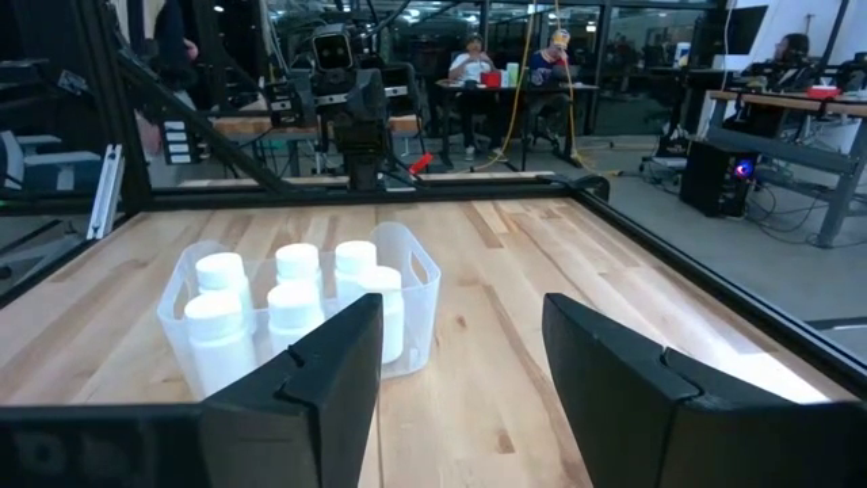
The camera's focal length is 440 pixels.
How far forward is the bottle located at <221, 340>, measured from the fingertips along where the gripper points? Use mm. Looks like 146 millimeters.
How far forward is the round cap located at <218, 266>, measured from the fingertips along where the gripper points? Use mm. Looks like 173 millimeters.
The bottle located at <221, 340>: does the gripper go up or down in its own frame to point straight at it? The gripper should go down.
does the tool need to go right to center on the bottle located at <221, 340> no
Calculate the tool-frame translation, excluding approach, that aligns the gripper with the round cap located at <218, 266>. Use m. It's 0.152 meters left and 0.061 meters down.
